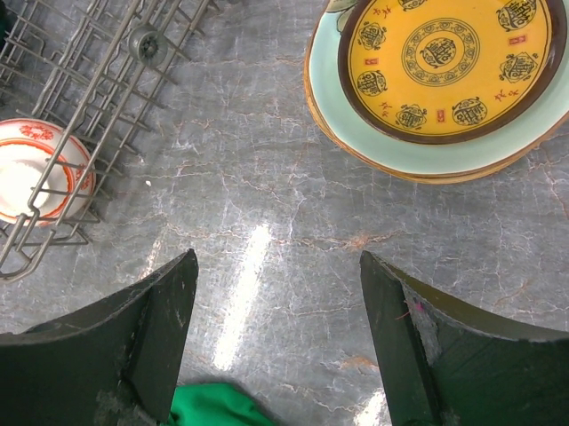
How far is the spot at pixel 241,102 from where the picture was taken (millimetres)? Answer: Approximately 347 millimetres.
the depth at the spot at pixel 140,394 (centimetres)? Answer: Approximately 8.9 centimetres.
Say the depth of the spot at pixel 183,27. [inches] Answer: Approximately 14.9 inches.
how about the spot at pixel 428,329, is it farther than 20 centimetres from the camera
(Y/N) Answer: N.
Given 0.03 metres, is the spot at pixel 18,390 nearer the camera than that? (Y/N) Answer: N.
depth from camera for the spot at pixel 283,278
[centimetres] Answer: Approximately 31.5 centimetres.
